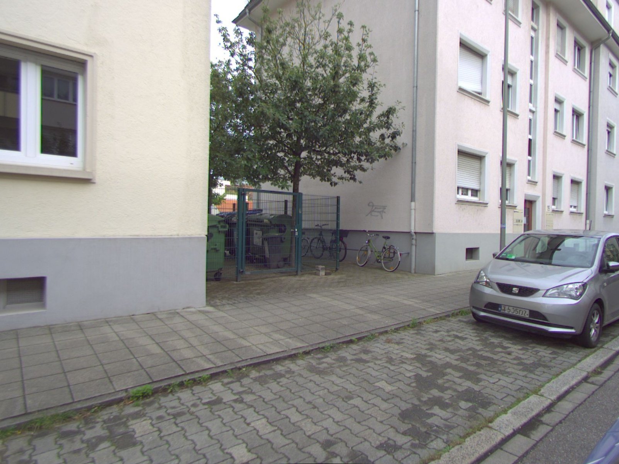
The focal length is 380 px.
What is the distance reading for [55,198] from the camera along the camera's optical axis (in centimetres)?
484

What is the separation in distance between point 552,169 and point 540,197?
1.37 m

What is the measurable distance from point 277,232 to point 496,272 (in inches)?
258

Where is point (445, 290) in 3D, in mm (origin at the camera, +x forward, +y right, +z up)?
(7933, 2841, -1183)

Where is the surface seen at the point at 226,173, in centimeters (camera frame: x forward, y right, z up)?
(1435, -306, 207)

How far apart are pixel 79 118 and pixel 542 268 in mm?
6516

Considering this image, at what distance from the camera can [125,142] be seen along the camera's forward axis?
532 cm

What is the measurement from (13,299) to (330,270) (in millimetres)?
6357

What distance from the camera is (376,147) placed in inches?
414

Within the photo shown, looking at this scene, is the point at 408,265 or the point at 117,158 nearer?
the point at 117,158

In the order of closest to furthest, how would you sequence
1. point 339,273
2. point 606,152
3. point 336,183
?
point 339,273
point 336,183
point 606,152

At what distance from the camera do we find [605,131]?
59.2 feet

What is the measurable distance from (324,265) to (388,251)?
1.88 metres

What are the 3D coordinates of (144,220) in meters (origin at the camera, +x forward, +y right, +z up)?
(5.47, -2.30, 0.15)

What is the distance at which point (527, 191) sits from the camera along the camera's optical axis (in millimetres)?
13828

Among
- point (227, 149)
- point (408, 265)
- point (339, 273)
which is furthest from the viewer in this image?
point (408, 265)

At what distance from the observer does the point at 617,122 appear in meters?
19.3

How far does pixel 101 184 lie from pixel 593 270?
21.6ft

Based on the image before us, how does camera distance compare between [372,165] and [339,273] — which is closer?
[339,273]

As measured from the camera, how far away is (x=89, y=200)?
16.6 feet

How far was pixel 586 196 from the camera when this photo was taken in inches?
695

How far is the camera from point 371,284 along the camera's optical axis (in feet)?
27.0

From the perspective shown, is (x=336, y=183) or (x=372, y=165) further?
(x=336, y=183)
